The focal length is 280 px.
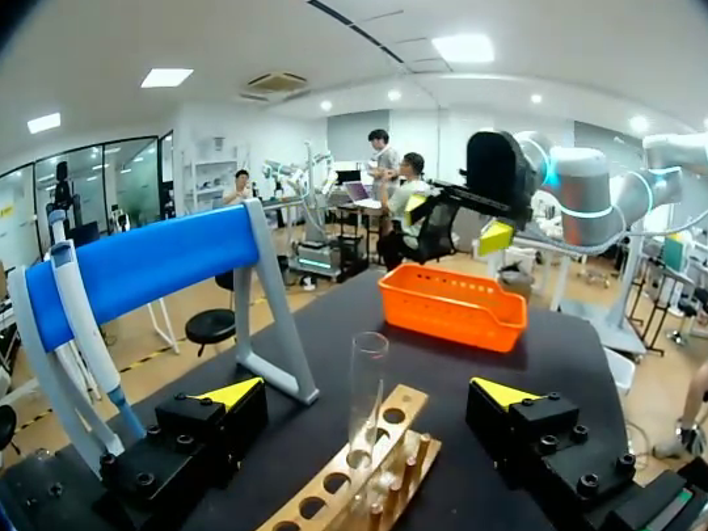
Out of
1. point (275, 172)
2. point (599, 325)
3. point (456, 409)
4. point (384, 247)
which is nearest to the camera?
point (456, 409)

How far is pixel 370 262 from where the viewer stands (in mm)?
3275

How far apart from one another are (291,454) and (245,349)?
0.202 m

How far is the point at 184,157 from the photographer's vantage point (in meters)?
3.701

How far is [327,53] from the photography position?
260.2 centimetres

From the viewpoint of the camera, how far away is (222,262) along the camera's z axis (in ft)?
0.891

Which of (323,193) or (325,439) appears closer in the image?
(325,439)

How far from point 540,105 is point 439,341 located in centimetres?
487.8

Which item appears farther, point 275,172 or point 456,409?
point 275,172

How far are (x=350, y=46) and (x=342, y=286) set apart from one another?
3.060m

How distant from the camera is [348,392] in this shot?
1.239ft

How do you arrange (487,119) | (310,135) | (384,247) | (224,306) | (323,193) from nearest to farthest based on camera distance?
(224,306)
(384,247)
(323,193)
(487,119)
(310,135)

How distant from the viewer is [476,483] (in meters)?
0.216

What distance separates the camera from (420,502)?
0.204 metres

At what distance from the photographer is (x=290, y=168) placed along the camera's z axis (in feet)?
8.909

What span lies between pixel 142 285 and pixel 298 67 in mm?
3915

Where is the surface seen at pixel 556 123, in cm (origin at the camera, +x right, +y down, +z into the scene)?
(359.8, -263.8, 355.5)

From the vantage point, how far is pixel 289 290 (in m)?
2.634

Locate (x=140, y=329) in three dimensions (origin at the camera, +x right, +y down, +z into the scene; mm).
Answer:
(-1844, 520, 1837)

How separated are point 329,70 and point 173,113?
2864 millimetres

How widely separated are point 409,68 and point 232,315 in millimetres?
3689

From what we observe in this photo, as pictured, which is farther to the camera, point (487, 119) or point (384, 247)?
point (487, 119)

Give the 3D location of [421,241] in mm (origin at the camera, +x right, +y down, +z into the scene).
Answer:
(543, -193, 2199)
